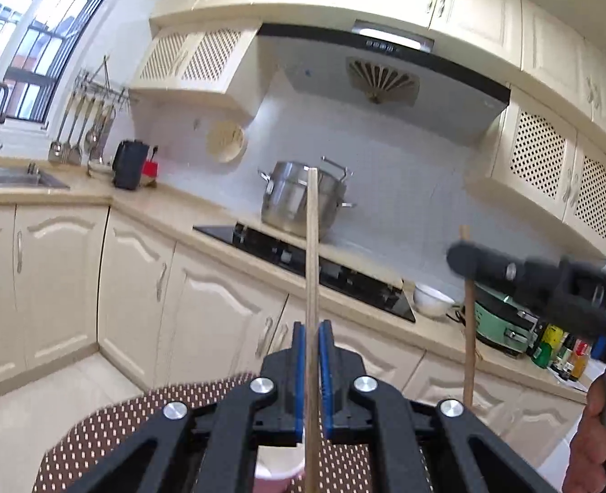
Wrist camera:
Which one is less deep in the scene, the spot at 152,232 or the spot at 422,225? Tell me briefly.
the spot at 152,232
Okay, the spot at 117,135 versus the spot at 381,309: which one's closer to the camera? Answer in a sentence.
The spot at 381,309 is closest.
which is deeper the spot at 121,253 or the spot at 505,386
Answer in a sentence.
The spot at 121,253 is further.
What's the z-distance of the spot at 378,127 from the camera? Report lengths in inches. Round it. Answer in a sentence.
It's roughly 47 in from the lens.
